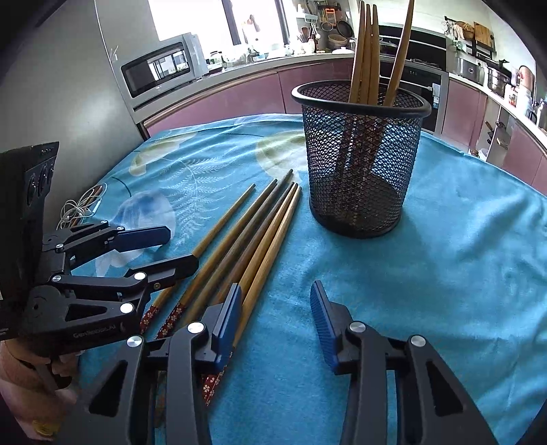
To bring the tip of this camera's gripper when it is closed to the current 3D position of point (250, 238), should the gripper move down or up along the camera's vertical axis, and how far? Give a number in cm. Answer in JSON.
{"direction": "up", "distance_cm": 3.5}

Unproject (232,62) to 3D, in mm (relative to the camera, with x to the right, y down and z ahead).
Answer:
(-289, -1215, 1064)

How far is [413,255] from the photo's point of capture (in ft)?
0.423

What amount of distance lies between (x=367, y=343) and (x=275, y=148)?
244 mm

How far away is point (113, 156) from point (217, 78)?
509 millimetres

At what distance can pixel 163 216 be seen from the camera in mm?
210

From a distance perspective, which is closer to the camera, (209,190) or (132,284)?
(132,284)

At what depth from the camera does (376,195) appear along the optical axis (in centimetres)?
12.1

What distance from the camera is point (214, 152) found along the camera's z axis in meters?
0.282

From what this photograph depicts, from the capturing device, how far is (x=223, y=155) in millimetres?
268

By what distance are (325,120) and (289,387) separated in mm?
146

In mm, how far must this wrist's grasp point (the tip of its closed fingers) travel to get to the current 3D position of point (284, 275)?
16

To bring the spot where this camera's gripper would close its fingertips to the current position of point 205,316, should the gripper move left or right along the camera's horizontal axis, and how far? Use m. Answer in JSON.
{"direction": "left", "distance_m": 0.034}

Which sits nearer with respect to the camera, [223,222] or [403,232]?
[403,232]

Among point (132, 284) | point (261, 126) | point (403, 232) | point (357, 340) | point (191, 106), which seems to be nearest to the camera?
point (357, 340)

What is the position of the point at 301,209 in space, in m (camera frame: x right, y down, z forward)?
(0.023, -0.023, 0.178)

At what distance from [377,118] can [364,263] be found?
0.094 metres

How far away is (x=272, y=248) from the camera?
0.496ft

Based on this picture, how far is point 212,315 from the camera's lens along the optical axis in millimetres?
91

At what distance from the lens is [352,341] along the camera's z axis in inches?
2.83

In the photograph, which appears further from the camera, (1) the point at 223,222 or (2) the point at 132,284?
(1) the point at 223,222

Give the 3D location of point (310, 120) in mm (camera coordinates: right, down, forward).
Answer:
(21, -68, 108)

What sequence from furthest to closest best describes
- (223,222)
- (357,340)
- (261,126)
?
(261,126)
(223,222)
(357,340)

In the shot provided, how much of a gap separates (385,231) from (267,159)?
0.160 m

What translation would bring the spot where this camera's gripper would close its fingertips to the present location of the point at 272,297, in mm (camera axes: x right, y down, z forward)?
(-2, 3, 3)

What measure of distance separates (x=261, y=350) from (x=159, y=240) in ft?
0.436

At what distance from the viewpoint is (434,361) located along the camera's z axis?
0.049m
